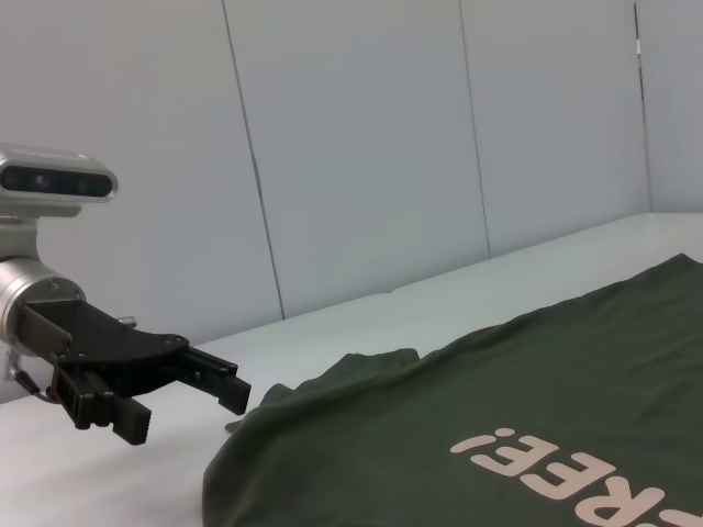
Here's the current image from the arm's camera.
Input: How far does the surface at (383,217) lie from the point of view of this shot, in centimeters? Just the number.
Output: 105.6
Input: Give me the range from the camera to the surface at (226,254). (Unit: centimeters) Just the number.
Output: 93.7
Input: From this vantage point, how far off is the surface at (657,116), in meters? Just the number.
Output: 1.265
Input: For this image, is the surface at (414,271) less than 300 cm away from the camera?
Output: yep
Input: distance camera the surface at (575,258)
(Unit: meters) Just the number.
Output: 1.031
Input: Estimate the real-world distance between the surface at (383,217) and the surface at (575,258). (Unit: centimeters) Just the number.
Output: 30.1
